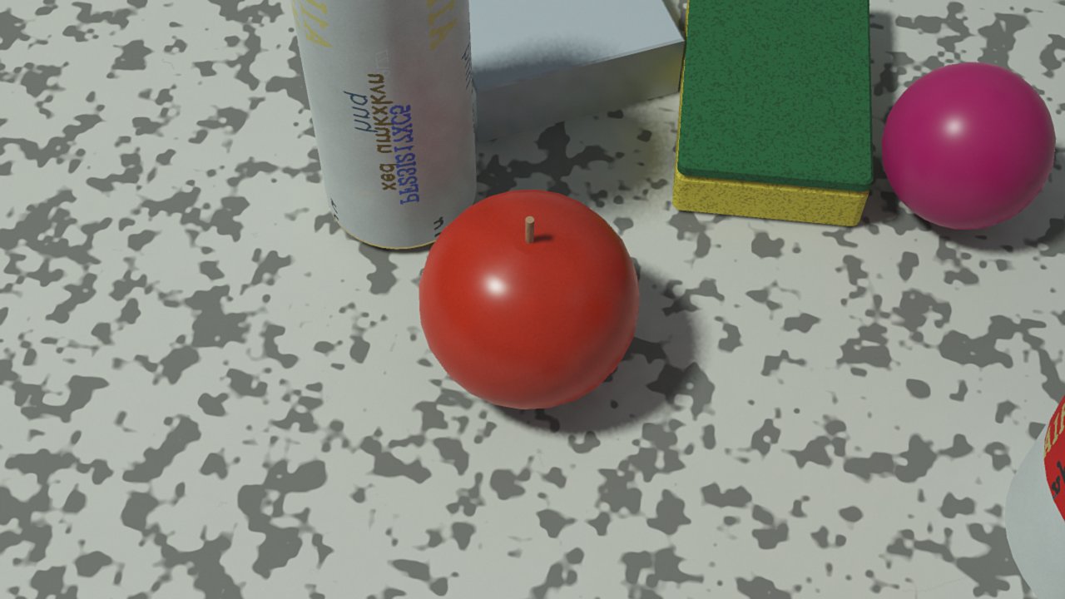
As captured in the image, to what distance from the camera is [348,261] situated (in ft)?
1.626

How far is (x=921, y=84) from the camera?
1.575ft

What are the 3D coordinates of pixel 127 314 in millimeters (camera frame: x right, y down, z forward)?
(-136, 5, 483)

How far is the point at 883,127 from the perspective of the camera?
531mm

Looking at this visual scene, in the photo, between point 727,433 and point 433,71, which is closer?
point 433,71

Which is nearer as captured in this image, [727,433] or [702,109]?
[727,433]

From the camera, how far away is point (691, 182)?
49.3cm

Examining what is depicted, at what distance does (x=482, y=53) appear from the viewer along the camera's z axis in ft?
1.675

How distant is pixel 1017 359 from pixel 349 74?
0.779 ft

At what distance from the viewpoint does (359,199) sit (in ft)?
1.555

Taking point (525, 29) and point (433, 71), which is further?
point (525, 29)

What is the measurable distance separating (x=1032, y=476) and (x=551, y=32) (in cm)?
22.5

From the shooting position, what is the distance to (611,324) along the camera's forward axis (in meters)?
0.427

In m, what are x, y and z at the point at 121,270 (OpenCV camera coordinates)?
(-0.141, -0.010, 0.493)

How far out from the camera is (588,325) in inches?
16.57

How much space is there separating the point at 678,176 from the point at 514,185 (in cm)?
6.0

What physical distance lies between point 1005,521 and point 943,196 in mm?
107
